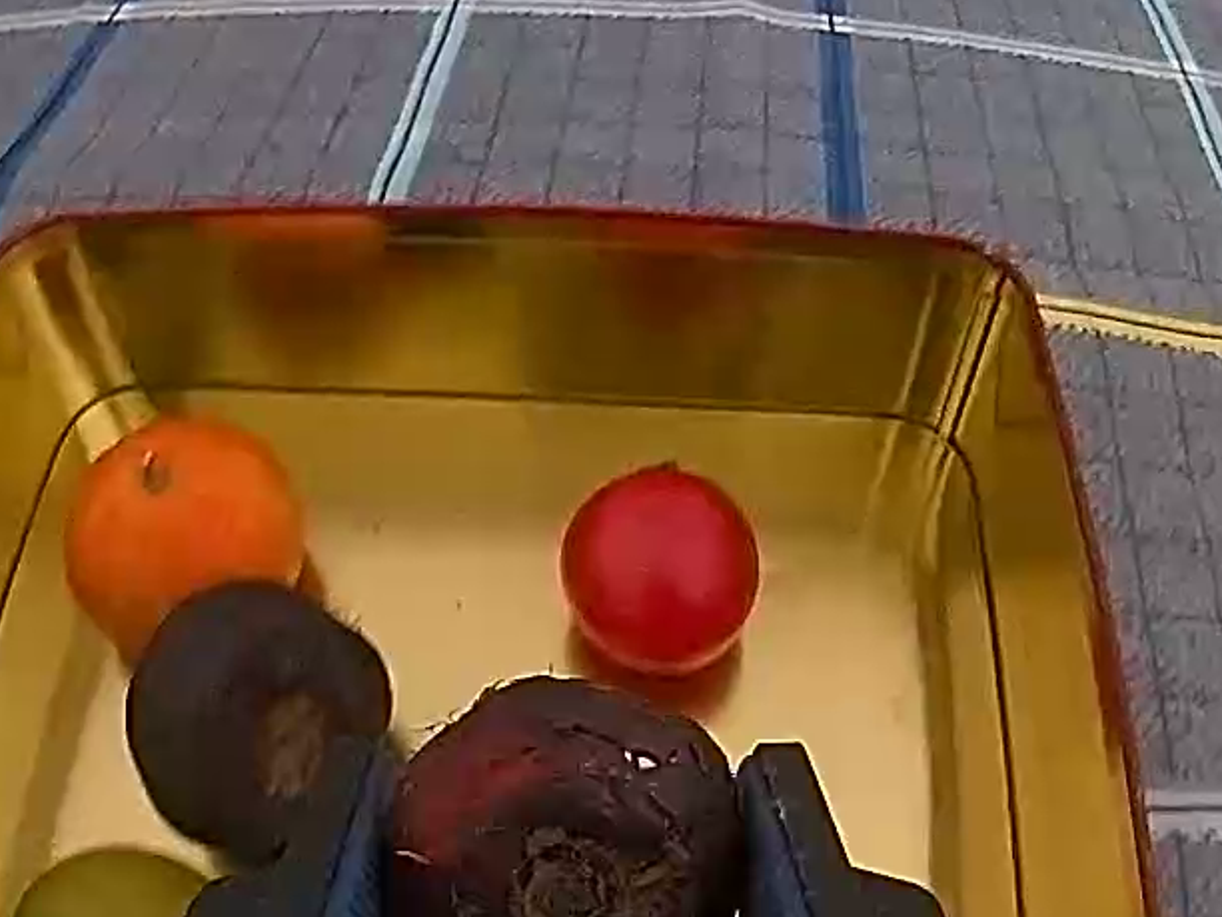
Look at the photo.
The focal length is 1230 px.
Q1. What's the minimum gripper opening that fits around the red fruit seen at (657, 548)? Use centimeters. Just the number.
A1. 3.0

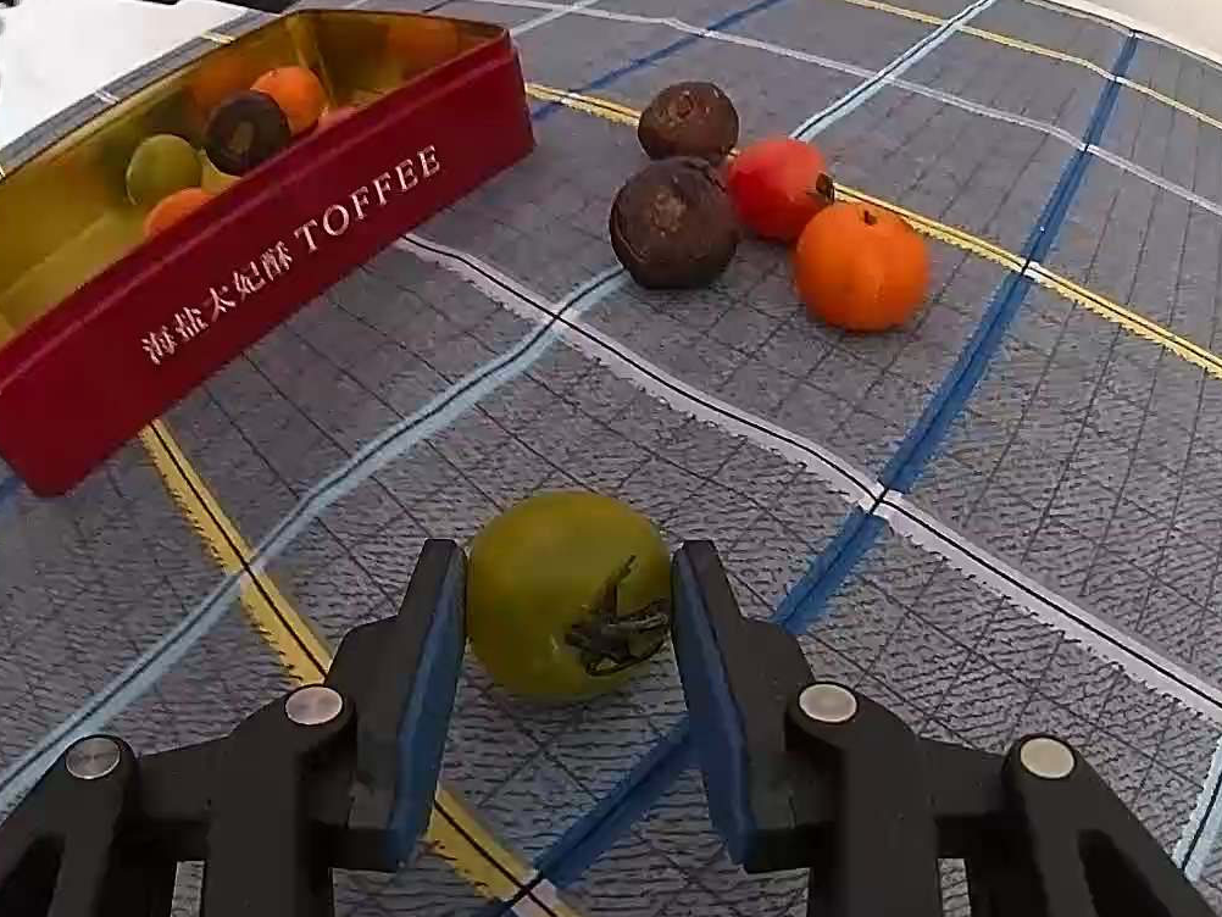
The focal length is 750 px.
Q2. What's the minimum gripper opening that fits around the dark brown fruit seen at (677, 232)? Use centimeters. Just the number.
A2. 3.6

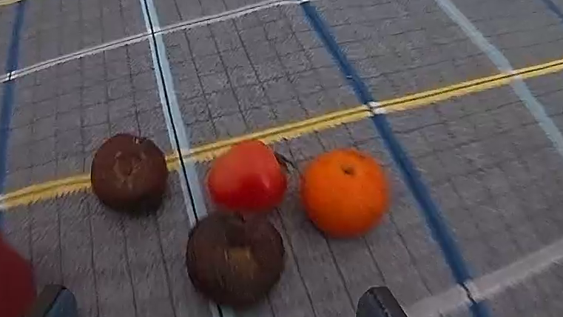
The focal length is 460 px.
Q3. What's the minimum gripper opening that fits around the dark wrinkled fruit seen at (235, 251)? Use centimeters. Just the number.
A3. 3.7

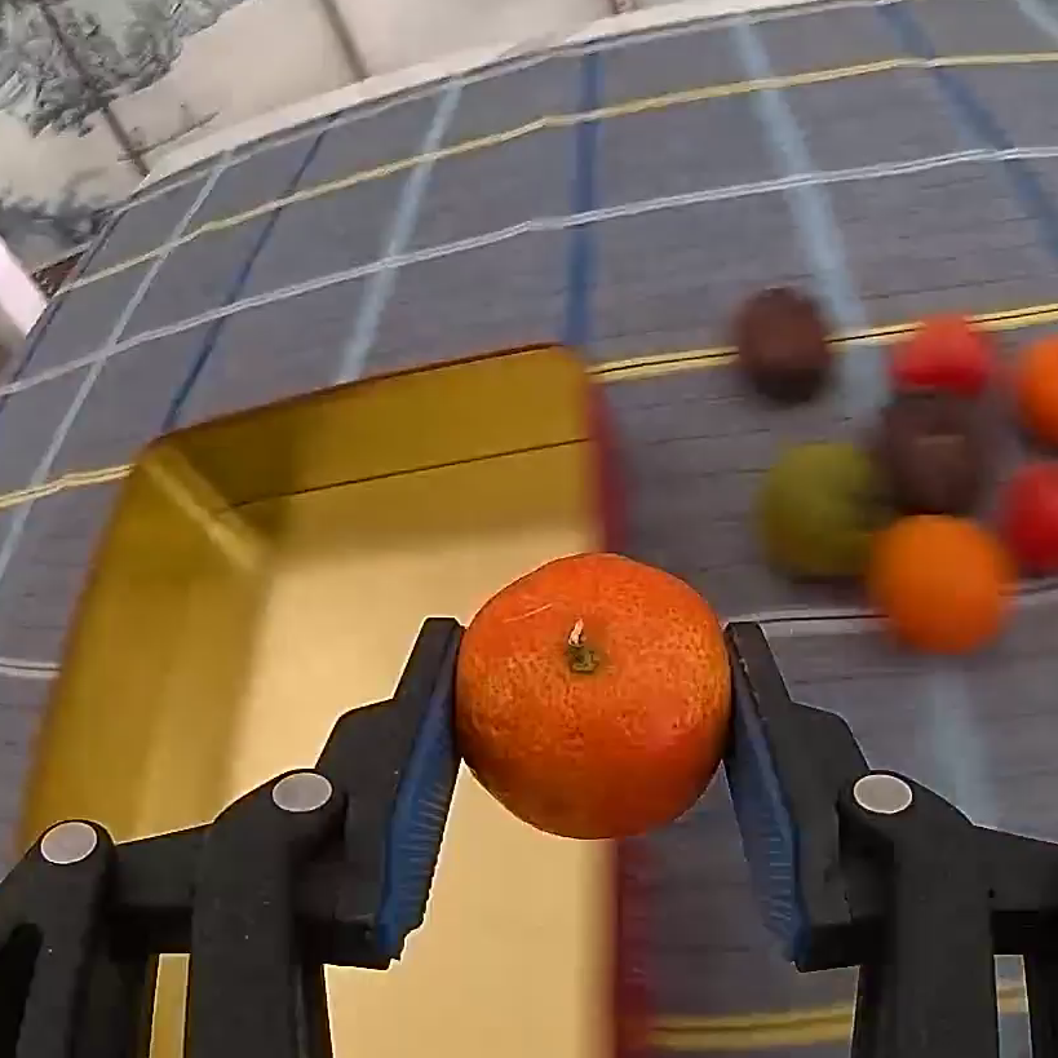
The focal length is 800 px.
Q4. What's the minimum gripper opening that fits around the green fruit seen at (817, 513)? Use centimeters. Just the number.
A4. 3.3

